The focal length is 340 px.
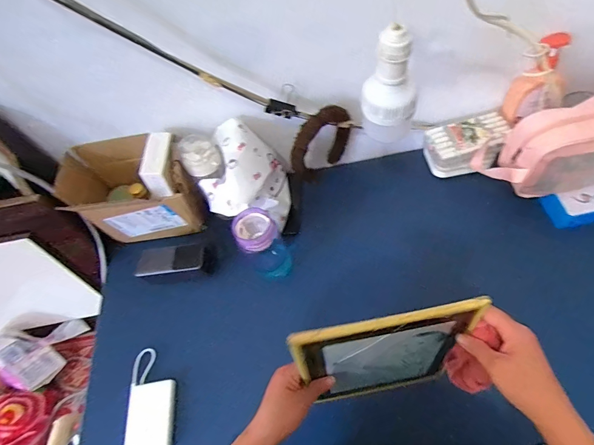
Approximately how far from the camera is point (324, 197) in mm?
810

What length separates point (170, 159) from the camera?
2.208ft

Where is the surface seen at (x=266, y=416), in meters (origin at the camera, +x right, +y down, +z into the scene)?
(-0.034, 0.231, 0.415)

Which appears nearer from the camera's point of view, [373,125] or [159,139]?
[373,125]

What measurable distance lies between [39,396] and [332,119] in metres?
0.996

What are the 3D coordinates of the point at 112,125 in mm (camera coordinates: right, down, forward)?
(-619, -330, 1258)

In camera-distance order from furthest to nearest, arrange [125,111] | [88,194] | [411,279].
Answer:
1. [125,111]
2. [411,279]
3. [88,194]

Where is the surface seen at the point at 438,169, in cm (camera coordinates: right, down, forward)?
(31.2, -11.5, 72.0)

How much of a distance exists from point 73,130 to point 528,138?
1.229m

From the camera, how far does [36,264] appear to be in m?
0.855

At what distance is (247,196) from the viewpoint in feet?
2.081

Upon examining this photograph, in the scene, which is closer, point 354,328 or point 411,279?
point 354,328

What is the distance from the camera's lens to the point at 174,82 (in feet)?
4.074

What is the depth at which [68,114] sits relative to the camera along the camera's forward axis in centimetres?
107.2

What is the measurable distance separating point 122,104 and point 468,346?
1246 mm

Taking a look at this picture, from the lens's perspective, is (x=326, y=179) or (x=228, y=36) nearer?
(x=228, y=36)

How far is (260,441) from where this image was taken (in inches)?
15.98

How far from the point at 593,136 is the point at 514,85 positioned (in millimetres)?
217

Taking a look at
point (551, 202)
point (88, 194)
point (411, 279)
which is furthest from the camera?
point (411, 279)

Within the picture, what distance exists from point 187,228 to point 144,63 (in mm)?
630

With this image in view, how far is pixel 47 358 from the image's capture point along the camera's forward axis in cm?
97.0

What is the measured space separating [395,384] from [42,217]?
2.429 ft

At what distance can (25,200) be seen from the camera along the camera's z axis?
2.287ft
